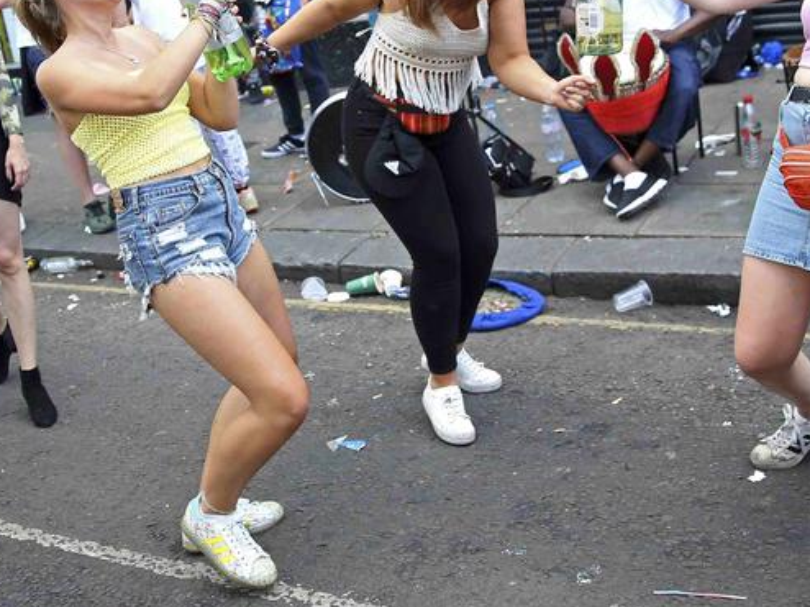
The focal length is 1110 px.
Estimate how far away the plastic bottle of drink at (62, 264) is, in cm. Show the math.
Edge pixels: (38, 265), (94, 265)
Real size ≈ 36.0 cm
Size in the image = 94 − 38 = 56 px
Distance from the camera = focal length × real size ÷ size in the image = 1110 × 36.0 ÷ 56 = 713.6 cm
